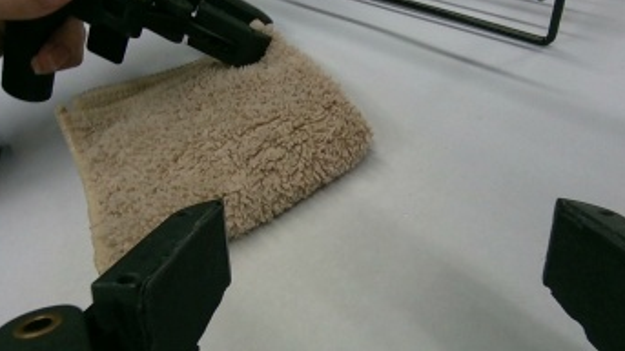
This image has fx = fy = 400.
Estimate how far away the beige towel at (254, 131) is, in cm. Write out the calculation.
Physical size ≈ 13.3 cm
Edge pixels: (87, 191), (346, 99)
Size in pixels = √((346 − 87)² + (191 − 99)²) = 275 px
Depth = focal length × physical size / size in pixels = 400 × 13.3 / 275 = 19.3 cm
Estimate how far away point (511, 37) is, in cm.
20.7
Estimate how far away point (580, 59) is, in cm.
18.9
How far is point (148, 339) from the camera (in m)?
0.064
